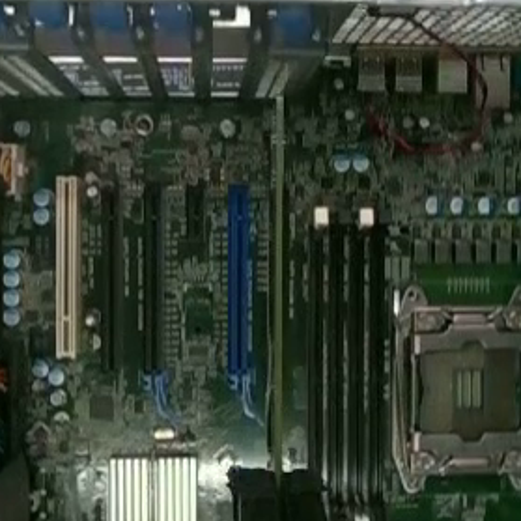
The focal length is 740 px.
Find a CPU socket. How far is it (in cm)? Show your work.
Position in the image: (469, 387)
Edge pixels: (470, 309), (470, 473)
Size in the image = 473 - 309 = 164 px
True size: about 8.2 cm
Depth = focal length * true size / size in the image = 740 * 8.2 / 164 = 37.0 cm
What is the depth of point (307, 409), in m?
0.367
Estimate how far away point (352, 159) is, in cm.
36.1
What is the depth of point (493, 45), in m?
0.334
